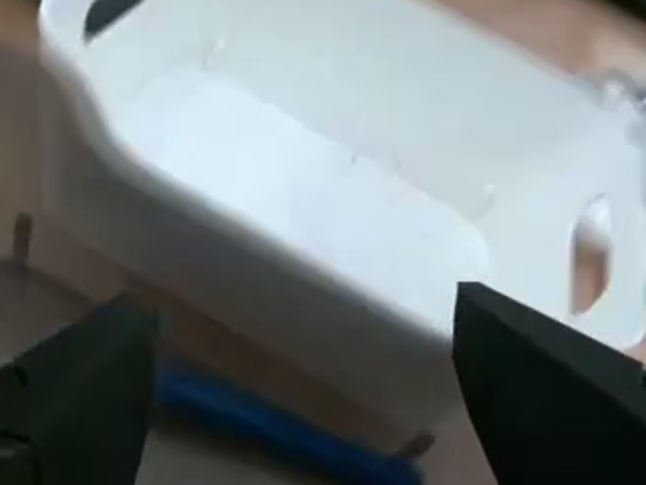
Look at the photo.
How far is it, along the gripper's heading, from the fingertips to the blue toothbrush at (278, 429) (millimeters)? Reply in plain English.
In the pointing direction, the distance still to close between the jaws and the blue toothbrush at (278, 429) is 67 millimeters.
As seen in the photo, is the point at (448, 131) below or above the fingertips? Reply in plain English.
In the photo, the point at (448, 131) is above the fingertips.
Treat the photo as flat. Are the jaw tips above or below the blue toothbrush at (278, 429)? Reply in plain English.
In the photo, the jaw tips are above the blue toothbrush at (278, 429).
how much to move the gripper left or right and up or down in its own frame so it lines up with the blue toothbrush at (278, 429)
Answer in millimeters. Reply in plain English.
To center the blue toothbrush at (278, 429) on the tool axis, the gripper moves 1 millimeter right and 82 millimeters down.
